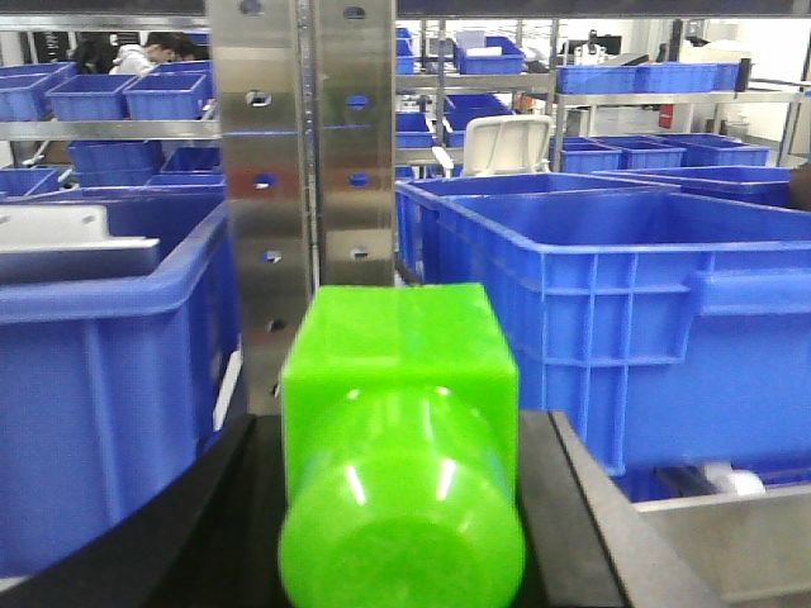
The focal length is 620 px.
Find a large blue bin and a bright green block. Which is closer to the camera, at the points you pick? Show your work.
Large blue bin: pixel (654, 309), depth ≈ 39.9 cm
Bright green block: pixel (401, 376), depth ≈ 8.3 cm
Comparison: 8.3 < 39.9
Closer to the camera: bright green block
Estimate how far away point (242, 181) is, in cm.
36.6
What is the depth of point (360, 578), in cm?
7.1
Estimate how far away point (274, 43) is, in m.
0.346
